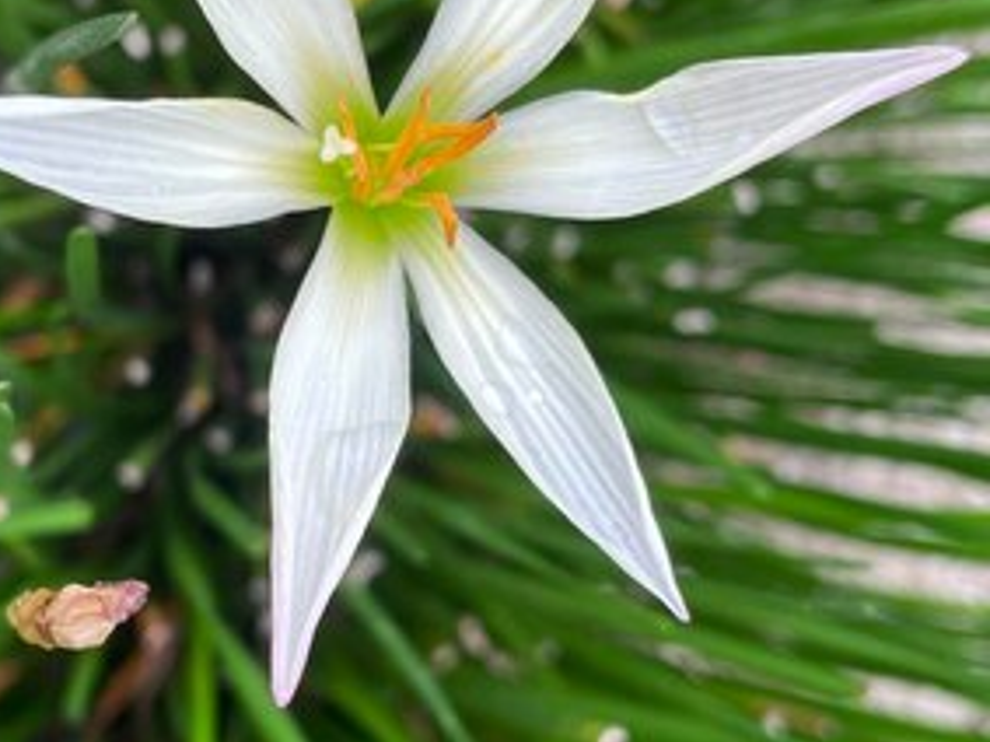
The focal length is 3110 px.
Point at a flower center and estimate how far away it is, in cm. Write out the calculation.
Pixel: (404, 159)
Opposite edges: (320, 155), (488, 138)
Apparent size = √((488 - 320)² + (155 - 138)²) = 169 px
Actual size ≈ 1.2 cm
Distance from the camera = focal length × actual size / apparent size = 3110 × 1.2 / 169 = 22.1 cm
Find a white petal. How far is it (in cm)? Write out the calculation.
Pixel: (680, 131)
Opposite edges: (456, 190), (963, 57)
Apparent size = √((963 - 456)² + (190 - 57)²) = 524 px
Actual size ≈ 3.5 cm
Distance from the camera = focal length × actual size / apparent size = 3110 × 3.5 / 524 = 20.8 cm
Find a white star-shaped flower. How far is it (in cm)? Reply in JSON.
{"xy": [418, 162], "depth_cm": 22.1}
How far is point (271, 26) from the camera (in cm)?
21.3
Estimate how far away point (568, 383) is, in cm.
21.2
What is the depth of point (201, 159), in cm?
20.8
